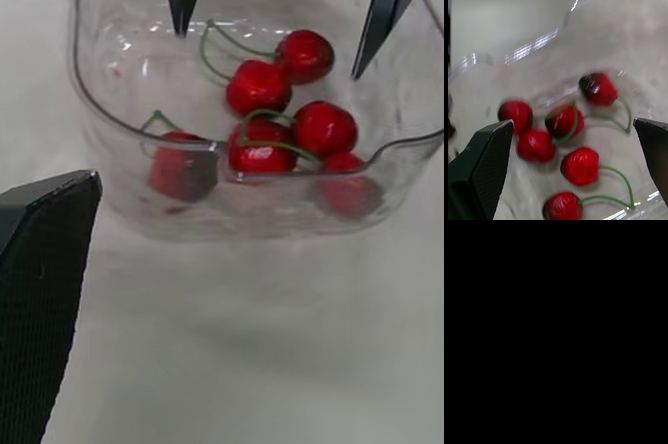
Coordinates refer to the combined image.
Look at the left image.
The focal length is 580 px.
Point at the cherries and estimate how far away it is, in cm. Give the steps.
Location: (261, 87)
Edge pixels: (226, 89), (291, 89)
Span in the image = 291 − 226 = 65 px
True span ≈ 3.1 cm
Depth = focal length × true span ÷ span in the image = 580 × 3.1 ÷ 65 = 27.7 cm
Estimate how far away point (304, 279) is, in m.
0.24
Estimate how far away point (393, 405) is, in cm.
21.1
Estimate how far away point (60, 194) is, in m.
0.08
